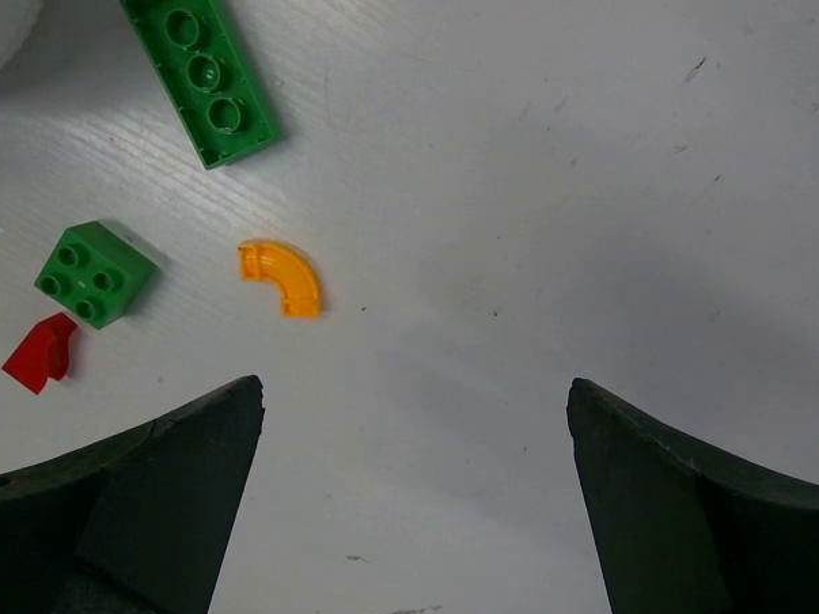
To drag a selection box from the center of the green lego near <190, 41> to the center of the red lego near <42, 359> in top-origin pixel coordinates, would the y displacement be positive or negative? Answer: positive
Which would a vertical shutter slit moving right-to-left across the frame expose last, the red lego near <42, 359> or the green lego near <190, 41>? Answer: the red lego
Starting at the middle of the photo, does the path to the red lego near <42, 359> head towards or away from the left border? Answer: towards
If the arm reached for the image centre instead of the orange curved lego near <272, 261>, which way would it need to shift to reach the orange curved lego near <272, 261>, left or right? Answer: left
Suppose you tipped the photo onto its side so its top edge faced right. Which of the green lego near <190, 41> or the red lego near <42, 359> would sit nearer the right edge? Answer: the green lego
